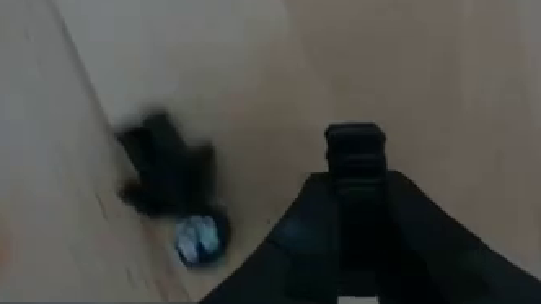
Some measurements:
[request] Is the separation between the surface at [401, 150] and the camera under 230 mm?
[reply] Yes.
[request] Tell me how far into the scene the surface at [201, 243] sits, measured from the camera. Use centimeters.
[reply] 11.1 cm.
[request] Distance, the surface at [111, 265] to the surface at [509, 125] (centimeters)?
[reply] 9.3 cm.
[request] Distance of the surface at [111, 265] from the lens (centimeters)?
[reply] 12.1 cm.
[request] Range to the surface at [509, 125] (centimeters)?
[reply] 11.4 cm.
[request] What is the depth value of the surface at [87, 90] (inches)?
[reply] 4.6 in.
